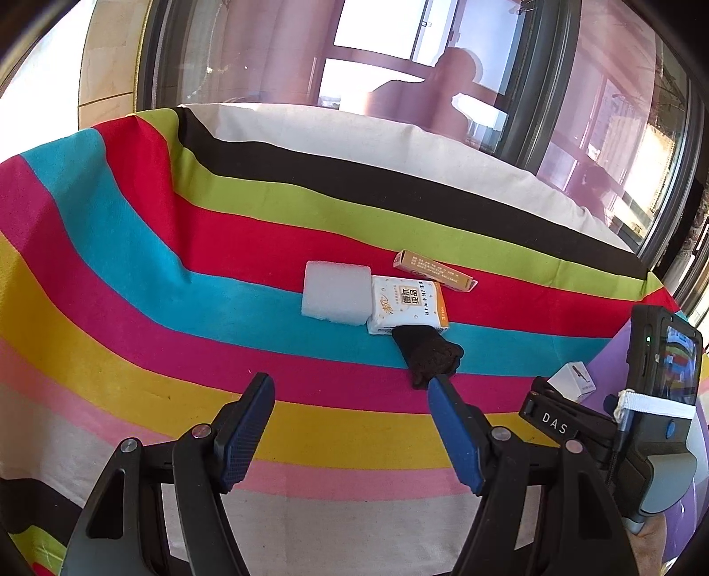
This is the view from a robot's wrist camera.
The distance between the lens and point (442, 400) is 3.8 in.
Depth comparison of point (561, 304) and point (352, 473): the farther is point (561, 304).
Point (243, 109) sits 9.2 in from the camera.
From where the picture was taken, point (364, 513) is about 5.3 in away.
